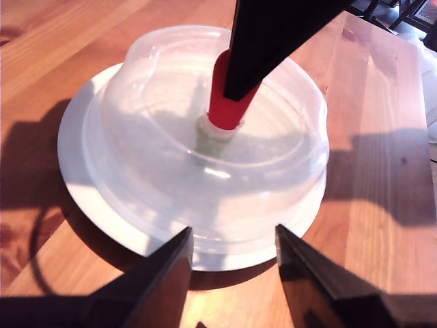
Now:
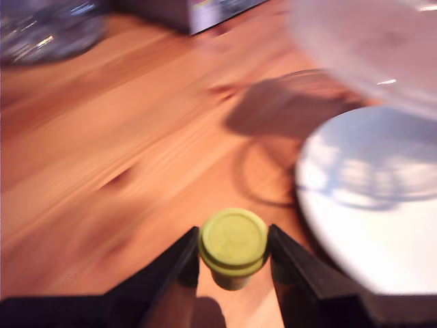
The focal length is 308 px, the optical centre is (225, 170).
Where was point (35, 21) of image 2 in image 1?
out of view
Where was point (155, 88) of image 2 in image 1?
out of view
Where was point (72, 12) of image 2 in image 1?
out of view
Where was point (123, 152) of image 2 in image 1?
out of view
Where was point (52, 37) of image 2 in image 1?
out of view
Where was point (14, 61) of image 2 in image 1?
out of view
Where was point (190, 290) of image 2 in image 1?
on the gripper
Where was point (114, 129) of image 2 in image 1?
out of view
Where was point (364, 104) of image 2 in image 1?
hidden
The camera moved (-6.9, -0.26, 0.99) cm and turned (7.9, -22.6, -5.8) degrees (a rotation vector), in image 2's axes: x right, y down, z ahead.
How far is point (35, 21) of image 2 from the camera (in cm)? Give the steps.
Same point in image 1: out of view, so can't triangulate
Depth by eye ≈ 30.7 cm
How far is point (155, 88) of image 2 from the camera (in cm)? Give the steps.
Same point in image 1: out of view, so can't triangulate
Depth by eye ≈ 32.2 cm
